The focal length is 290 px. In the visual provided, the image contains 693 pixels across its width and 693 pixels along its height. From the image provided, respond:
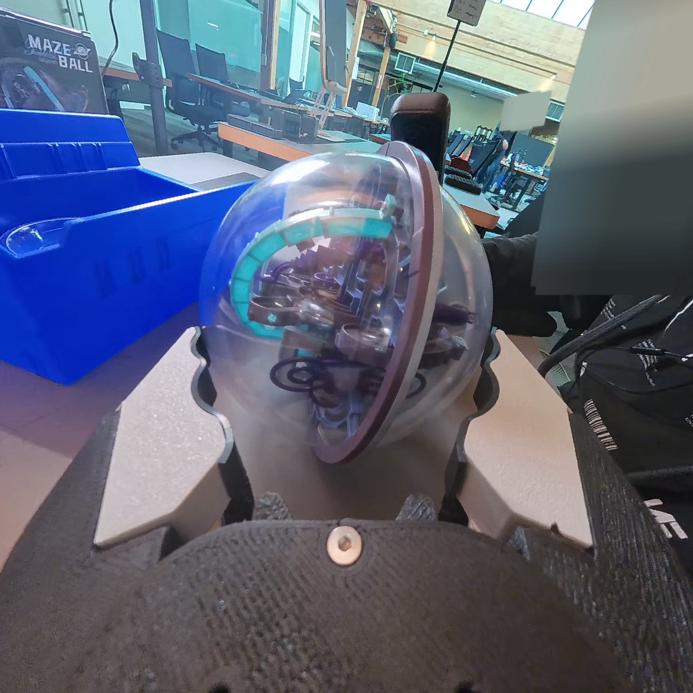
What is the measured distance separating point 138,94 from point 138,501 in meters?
2.398

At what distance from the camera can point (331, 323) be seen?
0.104 m

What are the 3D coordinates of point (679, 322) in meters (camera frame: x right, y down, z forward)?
(0.256, -0.018, 0.224)

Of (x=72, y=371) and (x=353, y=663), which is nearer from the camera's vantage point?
(x=353, y=663)

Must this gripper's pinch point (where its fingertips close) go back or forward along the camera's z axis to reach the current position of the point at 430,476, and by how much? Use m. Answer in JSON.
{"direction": "forward", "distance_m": 0.049}

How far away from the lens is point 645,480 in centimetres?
19.8

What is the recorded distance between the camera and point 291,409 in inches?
4.65

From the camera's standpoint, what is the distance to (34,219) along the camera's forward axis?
291 millimetres

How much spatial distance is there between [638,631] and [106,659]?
0.251 ft

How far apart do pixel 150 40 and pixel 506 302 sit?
824mm

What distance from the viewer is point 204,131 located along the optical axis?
357.3cm

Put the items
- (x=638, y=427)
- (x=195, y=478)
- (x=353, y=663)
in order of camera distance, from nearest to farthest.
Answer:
(x=353, y=663) < (x=195, y=478) < (x=638, y=427)

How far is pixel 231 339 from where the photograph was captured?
11.7 cm

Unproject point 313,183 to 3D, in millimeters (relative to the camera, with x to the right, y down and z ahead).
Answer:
(-13, -64, 114)

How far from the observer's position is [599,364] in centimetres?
27.7

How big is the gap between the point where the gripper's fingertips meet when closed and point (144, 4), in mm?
821

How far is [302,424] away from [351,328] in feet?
0.153

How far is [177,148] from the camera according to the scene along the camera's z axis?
135.88 inches

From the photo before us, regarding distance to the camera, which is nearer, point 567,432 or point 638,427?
point 567,432

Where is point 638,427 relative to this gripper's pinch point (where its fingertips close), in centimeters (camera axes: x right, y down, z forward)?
(22.3, 7.6, 6.9)

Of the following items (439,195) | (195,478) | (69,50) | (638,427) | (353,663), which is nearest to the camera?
(353,663)

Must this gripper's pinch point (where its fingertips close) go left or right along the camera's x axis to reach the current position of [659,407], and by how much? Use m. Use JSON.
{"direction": "right", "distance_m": 0.232}

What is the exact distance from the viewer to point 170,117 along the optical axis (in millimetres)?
4452

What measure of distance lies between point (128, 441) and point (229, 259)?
73 mm

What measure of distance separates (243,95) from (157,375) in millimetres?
3478

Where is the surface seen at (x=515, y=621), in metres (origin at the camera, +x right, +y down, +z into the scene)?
(0.024, 0.040, 0.042)

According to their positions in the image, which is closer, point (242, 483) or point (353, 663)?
point (353, 663)
